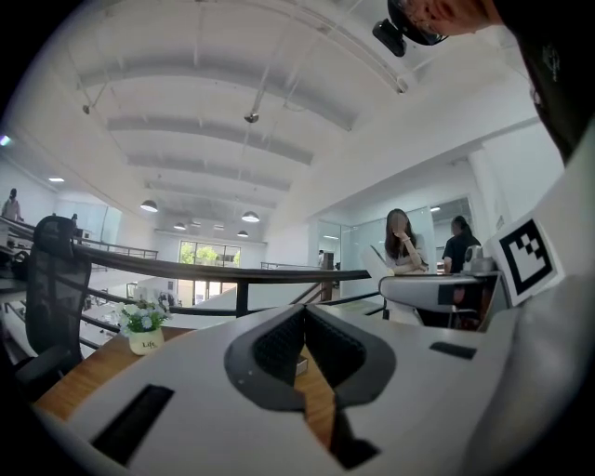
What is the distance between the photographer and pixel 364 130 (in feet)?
6.802

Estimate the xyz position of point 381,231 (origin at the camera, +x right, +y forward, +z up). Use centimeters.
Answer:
(242.6, 388.2, 15.7)

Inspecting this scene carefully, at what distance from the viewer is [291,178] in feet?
15.495

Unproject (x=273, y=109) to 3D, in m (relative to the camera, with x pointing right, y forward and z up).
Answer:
(-0.536, 2.212, 2.560)

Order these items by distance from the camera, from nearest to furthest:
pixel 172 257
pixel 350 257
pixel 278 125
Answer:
pixel 278 125 < pixel 350 257 < pixel 172 257

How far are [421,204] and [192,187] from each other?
7498 millimetres

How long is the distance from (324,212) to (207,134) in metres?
3.394

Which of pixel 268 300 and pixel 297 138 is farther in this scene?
pixel 297 138

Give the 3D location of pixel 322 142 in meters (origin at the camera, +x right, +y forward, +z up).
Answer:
(0.534, 3.104, 2.358)

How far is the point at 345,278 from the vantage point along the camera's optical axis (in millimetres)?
1037

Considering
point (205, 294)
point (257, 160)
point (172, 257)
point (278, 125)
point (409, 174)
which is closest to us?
point (409, 174)

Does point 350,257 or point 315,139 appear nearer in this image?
point 315,139

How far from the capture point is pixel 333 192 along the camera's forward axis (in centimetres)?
277.1

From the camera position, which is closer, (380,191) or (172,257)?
(380,191)

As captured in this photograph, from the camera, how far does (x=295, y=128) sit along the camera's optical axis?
8.908 ft

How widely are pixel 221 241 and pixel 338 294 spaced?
553.8 cm

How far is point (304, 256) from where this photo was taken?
4131 millimetres

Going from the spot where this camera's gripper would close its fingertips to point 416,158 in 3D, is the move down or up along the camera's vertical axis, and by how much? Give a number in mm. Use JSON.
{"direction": "up", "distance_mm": 1056}

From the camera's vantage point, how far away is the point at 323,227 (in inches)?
183.25

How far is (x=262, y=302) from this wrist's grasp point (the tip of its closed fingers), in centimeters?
232.6

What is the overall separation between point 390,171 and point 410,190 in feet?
4.422

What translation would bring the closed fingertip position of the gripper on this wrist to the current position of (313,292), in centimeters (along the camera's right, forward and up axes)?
(25.8, 263.0, -107.0)

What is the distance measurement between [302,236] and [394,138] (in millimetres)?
3350

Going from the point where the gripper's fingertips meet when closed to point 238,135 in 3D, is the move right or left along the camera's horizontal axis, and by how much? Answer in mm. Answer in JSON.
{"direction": "left", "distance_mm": 1524}

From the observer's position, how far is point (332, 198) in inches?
109.52

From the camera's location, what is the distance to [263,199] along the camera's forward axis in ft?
19.195

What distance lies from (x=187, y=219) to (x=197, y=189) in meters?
1.973
